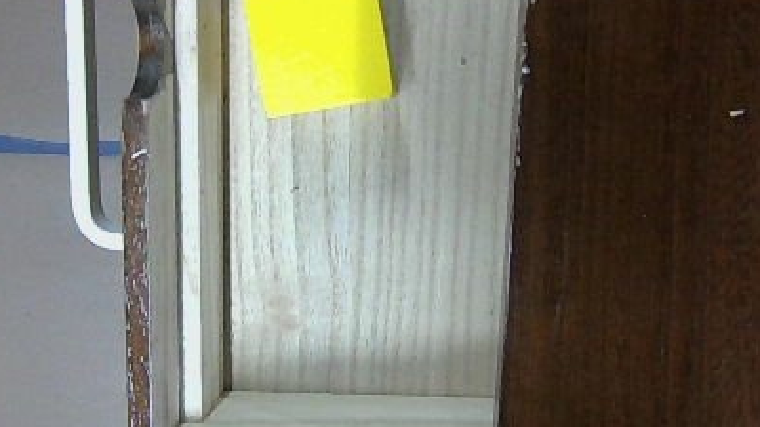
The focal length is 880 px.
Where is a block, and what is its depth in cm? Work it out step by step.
Pixel: (319, 46)
Opposite edges: (252, 51), (383, 28)
Size in the image = √((383 − 252)² + (51 − 28)²) = 133 px
True size ≈ 4.9 cm
Distance = focal length × true size ÷ size in the image = 880 × 4.9 ÷ 133 = 32.4 cm
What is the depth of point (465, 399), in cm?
39.4
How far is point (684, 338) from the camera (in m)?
0.30
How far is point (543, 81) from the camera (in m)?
0.29
